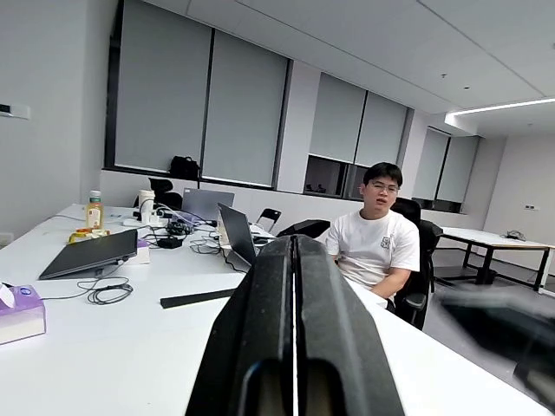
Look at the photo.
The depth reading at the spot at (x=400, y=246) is 53.1 inches.
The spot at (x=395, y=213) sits 55.9 inches from the camera.
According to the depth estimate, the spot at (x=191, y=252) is 44.3 inches from the camera.
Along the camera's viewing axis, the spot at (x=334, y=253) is 59.1 inches out.
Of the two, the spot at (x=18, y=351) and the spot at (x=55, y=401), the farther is the spot at (x=18, y=351).
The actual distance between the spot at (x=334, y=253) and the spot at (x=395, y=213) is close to 15.4 inches.
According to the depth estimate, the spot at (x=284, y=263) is 3.0 inches from the camera.
